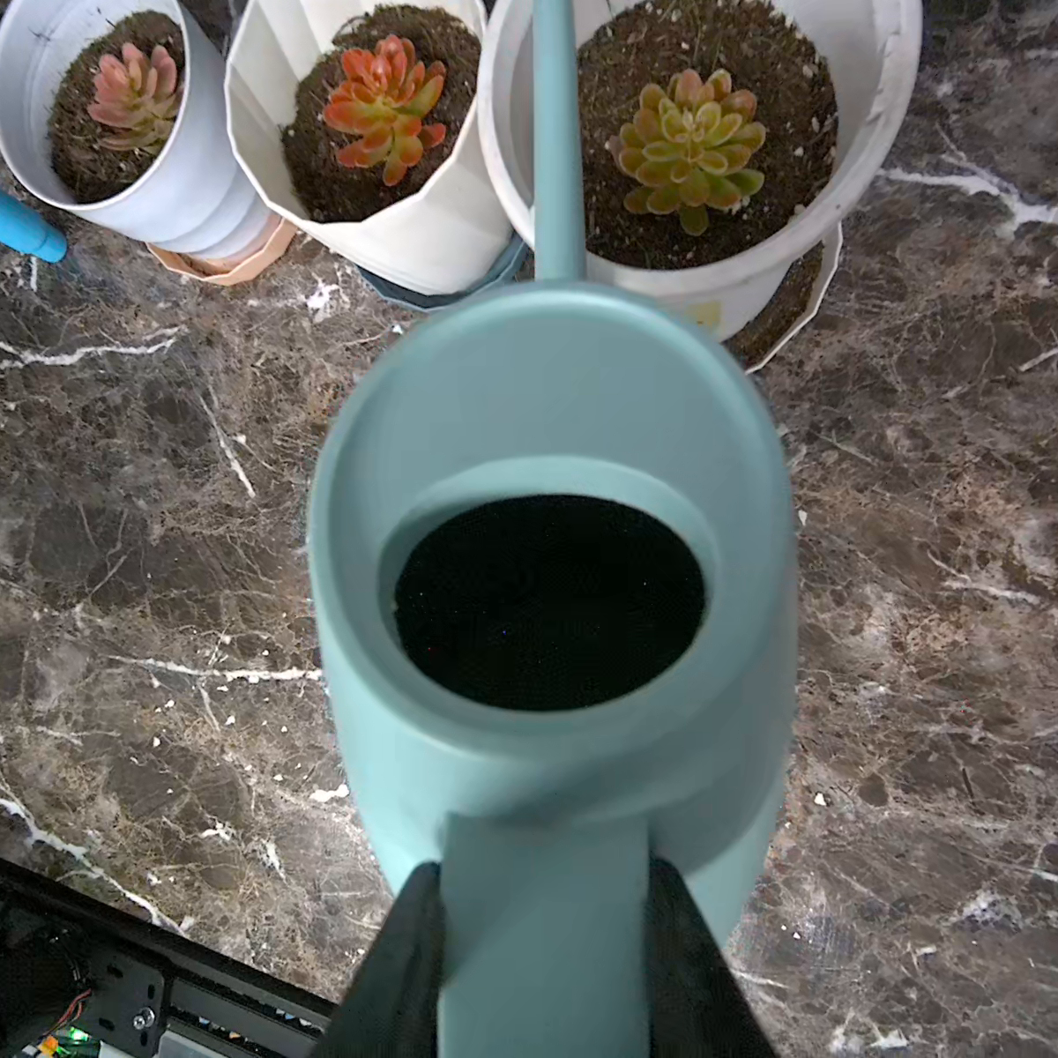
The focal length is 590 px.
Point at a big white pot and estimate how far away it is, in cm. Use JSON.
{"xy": [879, 108], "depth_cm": 21.6}
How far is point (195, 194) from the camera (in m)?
0.340
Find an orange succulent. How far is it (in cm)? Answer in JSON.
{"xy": [384, 106], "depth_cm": 30.0}
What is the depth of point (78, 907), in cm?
47.0
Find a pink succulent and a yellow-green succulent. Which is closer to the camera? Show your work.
Pink succulent: at (134, 97), depth ≈ 33.7 cm
Yellow-green succulent: at (689, 152), depth ≈ 25.6 cm
Depths: 25.6 < 33.7
Closer to the camera: yellow-green succulent
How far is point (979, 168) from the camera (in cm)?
33.5
